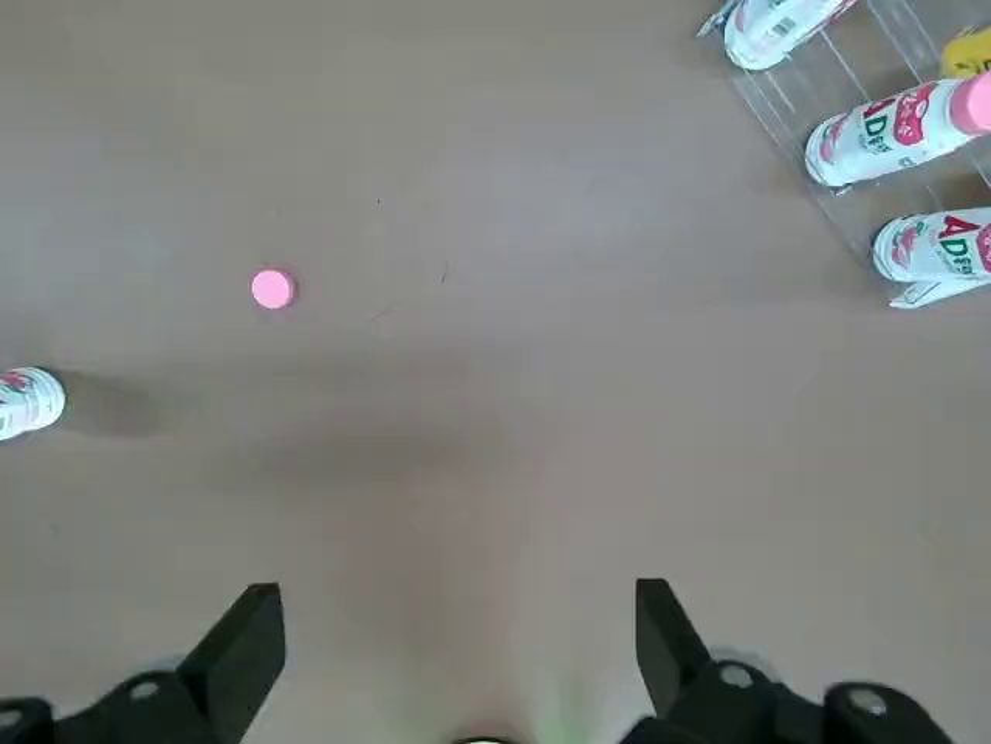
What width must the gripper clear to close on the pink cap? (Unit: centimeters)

4.5 cm

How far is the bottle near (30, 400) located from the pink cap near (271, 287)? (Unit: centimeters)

26.0 cm

